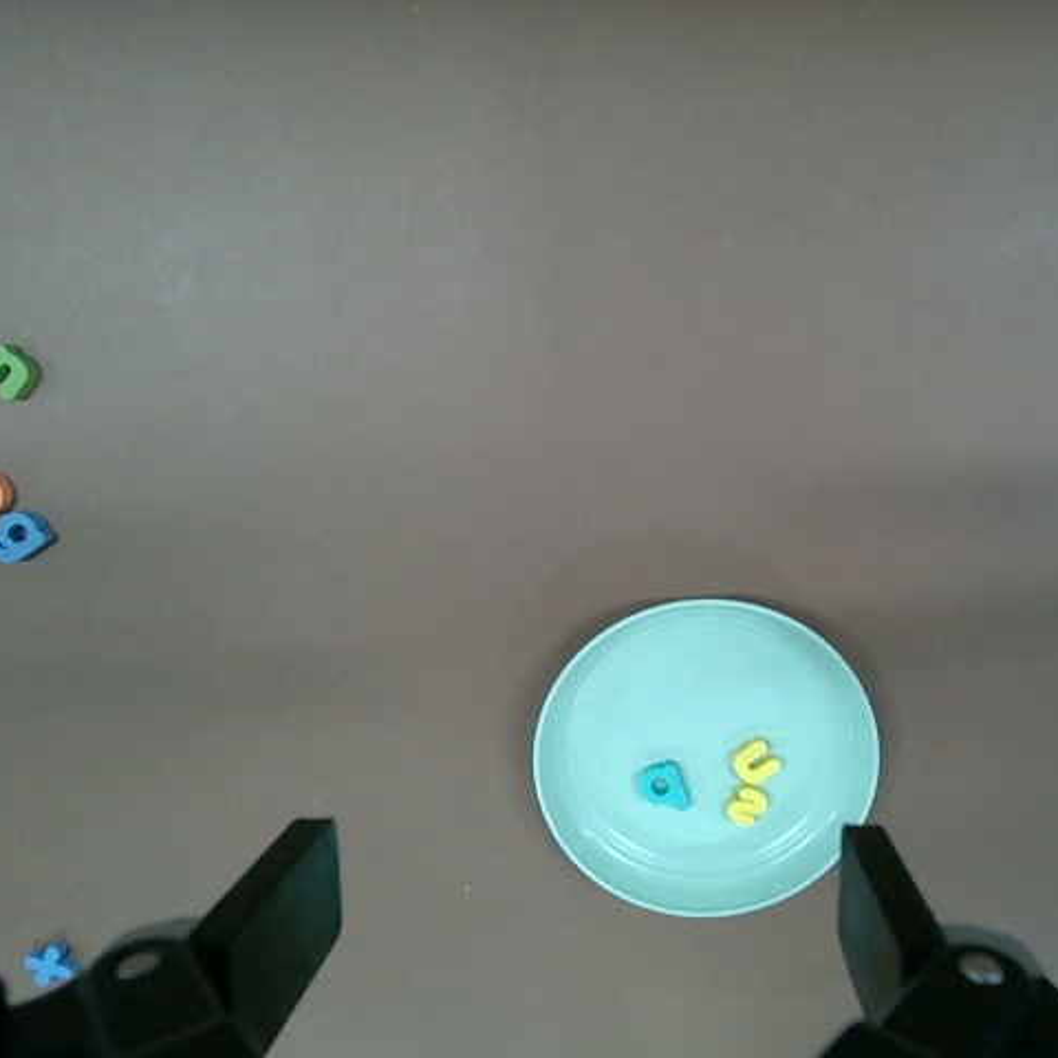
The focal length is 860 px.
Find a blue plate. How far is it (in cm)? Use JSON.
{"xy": [688, 682], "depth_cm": 49.9}
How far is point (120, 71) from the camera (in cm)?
43.4
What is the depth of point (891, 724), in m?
0.508
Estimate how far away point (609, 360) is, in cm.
46.4
